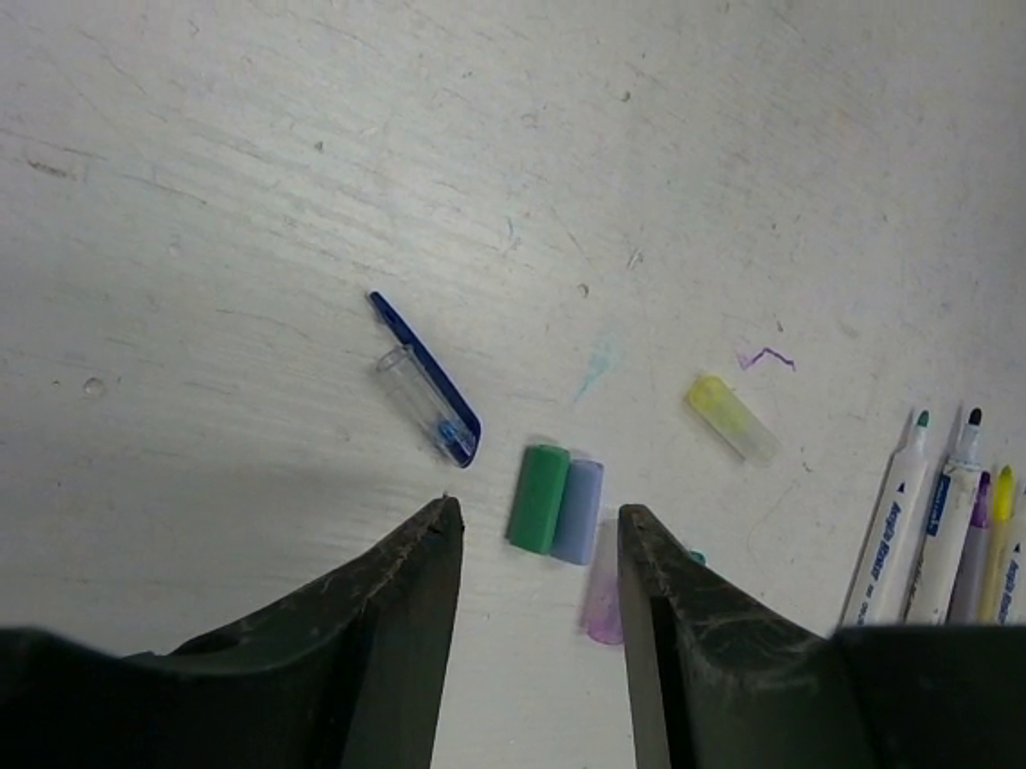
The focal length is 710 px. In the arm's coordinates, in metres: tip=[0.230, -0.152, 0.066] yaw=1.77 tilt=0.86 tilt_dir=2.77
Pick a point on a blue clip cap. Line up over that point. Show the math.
Blue clip cap: pixel (423, 379)
Where the gripper would land: (439, 466)
Offset right in the image: about -0.004 m
Offset up in the image: about 0.024 m
Image right, in the arm's axes = (cos(yaw), sin(yaw)) = (cos(1.77), sin(1.77)) = (-0.198, 0.980)
Image up, in the arm's axes = (-sin(yaw), cos(yaw)) = (-0.980, -0.198)
Move = offset right * image right + offset up * image up = -0.004 * (-0.198, 0.980) + 0.024 * (-0.980, -0.198) = (-0.023, -0.009) m
New position = tip + move = (0.230, -0.152) + (-0.023, -0.009) = (0.207, -0.161) m
Length of the move = sqrt((-0.023)^2 + (-0.009)^2) = 0.025 m
Already lined up (within 0.02 m)? 0.025 >= 0.02, so no
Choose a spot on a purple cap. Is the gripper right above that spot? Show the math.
Purple cap: pixel (602, 609)
Where the gripper would land: (439, 466)
Offset right in the image: about 0.052 m
Offset up in the image: about -0.053 m
Image right, in the arm's axes = (cos(yaw), sin(yaw)) = (cos(1.77), sin(1.77)) = (-0.198, 0.980)
Image up, in the arm's axes = (-sin(yaw), cos(yaw)) = (-0.980, -0.198)
Move = offset right * image right + offset up * image up = 0.052 * (-0.198, 0.980) + (-0.053) * (-0.980, -0.198) = (0.042, 0.061) m
New position = tip + move = (0.230, -0.152) + (0.042, 0.061) = (0.272, -0.091) m
Length of the move = sqrt(0.042^2 + 0.061^2) = 0.074 m
Lined up (within 0.02 m)? 0.074 >= 0.02, so no
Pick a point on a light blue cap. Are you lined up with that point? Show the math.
Light blue cap: pixel (576, 514)
Where the gripper would land: (439, 466)
Offset right in the image: about 0.039 m
Offset up in the image: about -0.018 m
Image right, in the arm's axes = (cos(yaw), sin(yaw)) = (cos(1.77), sin(1.77)) = (-0.198, 0.980)
Image up, in the arm's axes = (-sin(yaw), cos(yaw)) = (-0.980, -0.198)
Move = offset right * image right + offset up * image up = 0.039 * (-0.198, 0.980) + (-0.018) * (-0.980, -0.198) = (0.010, 0.042) m
New position = tip + move = (0.230, -0.152) + (0.010, 0.042) = (0.240, -0.110) m
Length of the move = sqrt(0.010^2 + 0.042^2) = 0.043 m
Lined up (within 0.02 m)? 0.043 >= 0.02, so no
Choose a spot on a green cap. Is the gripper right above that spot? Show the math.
Green cap: pixel (537, 497)
Where the gripper would land: (439, 466)
Offset right in the image: about 0.027 m
Offset up in the image: about -0.012 m
Image right, in the arm's axes = (cos(yaw), sin(yaw)) = (cos(1.77), sin(1.77)) = (-0.198, 0.980)
Image up, in the arm's axes = (-sin(yaw), cos(yaw)) = (-0.980, -0.198)
Move = offset right * image right + offset up * image up = 0.027 * (-0.198, 0.980) + (-0.012) * (-0.980, -0.198) = (0.006, 0.029) m
New position = tip + move = (0.230, -0.152) + (0.006, 0.029) = (0.236, -0.123) m
Length of the move = sqrt(0.006^2 + 0.029^2) = 0.030 m
Lined up (within 0.02 m)? 0.030 >= 0.02, so no
